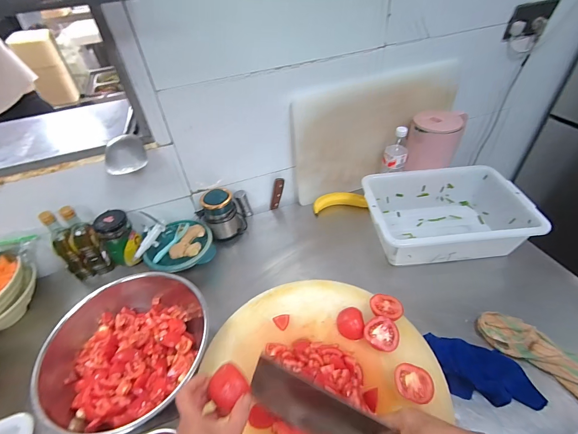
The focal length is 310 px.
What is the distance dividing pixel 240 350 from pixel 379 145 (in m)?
0.727

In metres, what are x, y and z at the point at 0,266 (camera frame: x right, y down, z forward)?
(-0.709, 0.122, 0.754)

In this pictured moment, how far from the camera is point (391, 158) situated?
0.944 metres

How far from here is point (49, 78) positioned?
5.406 ft

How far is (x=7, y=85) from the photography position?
1270 millimetres

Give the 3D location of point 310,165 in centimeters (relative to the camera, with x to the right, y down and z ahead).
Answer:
(6.7, -16.0, 94.8)

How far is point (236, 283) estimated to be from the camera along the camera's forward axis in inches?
31.22

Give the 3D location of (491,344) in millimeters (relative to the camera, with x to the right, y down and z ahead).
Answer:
(414, 260, 626)

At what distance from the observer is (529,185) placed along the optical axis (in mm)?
1476

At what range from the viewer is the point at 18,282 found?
28.02 inches

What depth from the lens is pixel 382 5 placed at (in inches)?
29.84

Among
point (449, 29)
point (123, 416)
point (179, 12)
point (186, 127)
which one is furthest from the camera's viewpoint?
point (449, 29)

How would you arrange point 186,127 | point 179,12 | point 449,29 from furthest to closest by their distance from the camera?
point 449,29 → point 186,127 → point 179,12

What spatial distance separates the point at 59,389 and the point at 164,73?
0.679 metres

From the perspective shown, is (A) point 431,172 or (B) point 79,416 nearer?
(B) point 79,416

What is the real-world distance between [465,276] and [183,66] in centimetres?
83.4

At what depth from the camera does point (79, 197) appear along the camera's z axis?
0.786m

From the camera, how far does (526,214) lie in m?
0.756

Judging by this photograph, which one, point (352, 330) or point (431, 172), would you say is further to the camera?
point (431, 172)

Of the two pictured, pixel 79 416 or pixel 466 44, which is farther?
pixel 466 44

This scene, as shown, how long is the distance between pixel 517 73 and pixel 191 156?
1118 mm

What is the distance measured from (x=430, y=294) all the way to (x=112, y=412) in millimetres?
711

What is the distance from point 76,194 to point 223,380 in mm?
643
